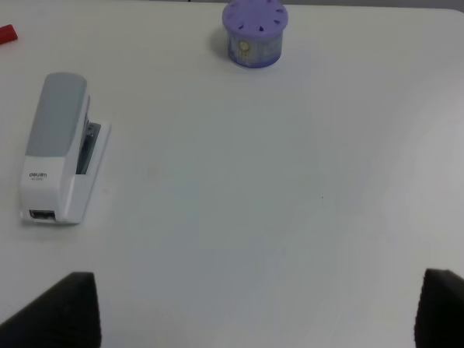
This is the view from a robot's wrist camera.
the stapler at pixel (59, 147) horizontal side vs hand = left
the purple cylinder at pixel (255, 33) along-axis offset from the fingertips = 44 cm
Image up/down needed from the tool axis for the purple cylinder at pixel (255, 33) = up
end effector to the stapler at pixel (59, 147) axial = 29 cm
